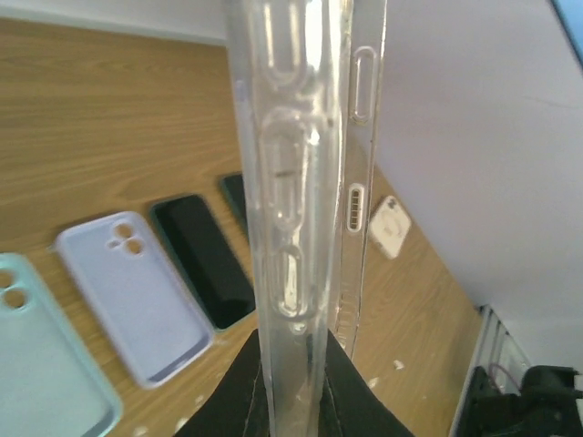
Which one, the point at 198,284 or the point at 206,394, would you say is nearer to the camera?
the point at 206,394

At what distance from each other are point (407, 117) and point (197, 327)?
64.7 cm

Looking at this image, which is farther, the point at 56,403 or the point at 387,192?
the point at 387,192

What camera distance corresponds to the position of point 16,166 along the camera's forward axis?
303 mm

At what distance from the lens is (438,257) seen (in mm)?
758

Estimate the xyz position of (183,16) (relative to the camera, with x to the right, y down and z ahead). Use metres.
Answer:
(-0.164, -0.316, 0.544)

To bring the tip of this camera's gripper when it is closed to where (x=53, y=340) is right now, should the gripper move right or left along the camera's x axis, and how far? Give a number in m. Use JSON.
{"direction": "left", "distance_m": 0.173}

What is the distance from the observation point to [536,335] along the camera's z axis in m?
0.76

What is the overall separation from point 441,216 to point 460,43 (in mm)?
351

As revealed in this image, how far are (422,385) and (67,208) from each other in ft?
1.65

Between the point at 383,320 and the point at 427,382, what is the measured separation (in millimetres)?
112

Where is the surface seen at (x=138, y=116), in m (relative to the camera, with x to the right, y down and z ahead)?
(-0.177, -0.123, 0.416)

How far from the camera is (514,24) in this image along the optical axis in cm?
62.8

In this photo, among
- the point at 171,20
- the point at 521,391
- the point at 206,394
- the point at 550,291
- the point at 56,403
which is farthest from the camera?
the point at 550,291

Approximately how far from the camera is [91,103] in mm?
383

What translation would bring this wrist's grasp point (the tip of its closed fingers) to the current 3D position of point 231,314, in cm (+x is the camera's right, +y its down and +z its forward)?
(-6.0, 5.9, 26.6)

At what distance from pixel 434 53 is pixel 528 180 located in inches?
12.30

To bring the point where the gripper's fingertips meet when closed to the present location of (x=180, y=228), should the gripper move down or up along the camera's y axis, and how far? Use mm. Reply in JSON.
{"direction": "up", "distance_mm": 28}

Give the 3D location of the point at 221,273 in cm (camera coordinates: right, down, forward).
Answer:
(-7.2, 5.4, 37.6)

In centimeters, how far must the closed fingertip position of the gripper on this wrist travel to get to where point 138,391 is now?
24.2

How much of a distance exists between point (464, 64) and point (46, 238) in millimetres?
741

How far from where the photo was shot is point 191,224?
0.38 metres

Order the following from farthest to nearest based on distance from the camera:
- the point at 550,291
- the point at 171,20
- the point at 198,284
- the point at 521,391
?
the point at 550,291 → the point at 171,20 → the point at 521,391 → the point at 198,284

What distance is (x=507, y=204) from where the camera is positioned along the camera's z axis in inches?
28.19

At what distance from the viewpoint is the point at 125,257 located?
32.3 centimetres

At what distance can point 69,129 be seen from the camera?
35.2cm

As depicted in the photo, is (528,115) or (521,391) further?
(528,115)
